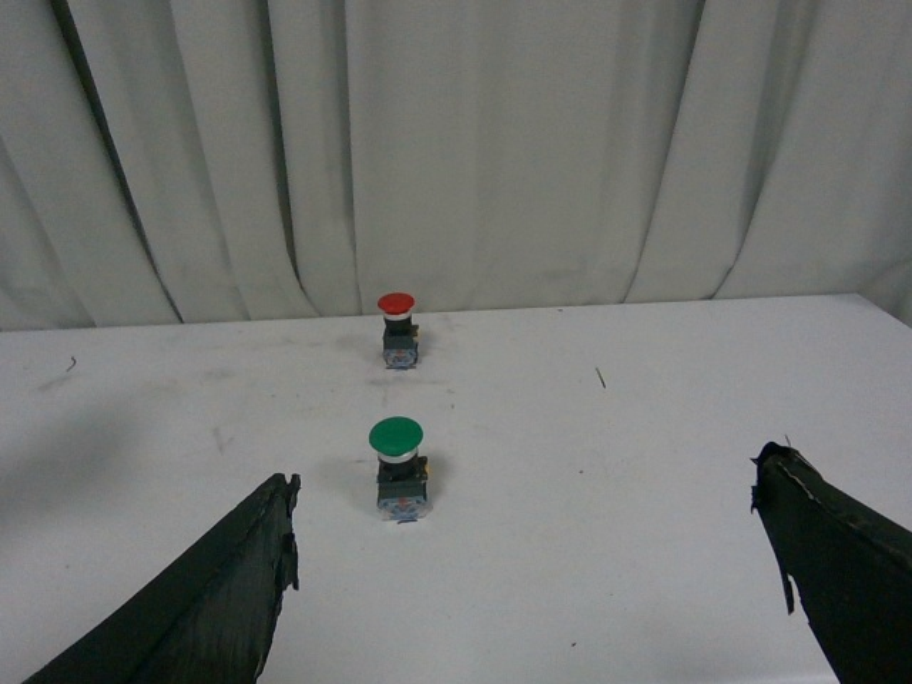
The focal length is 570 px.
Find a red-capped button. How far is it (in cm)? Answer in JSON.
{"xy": [396, 302], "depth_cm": 58.5}
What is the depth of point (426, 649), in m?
0.345
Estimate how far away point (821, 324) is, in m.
0.670
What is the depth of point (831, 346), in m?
0.626
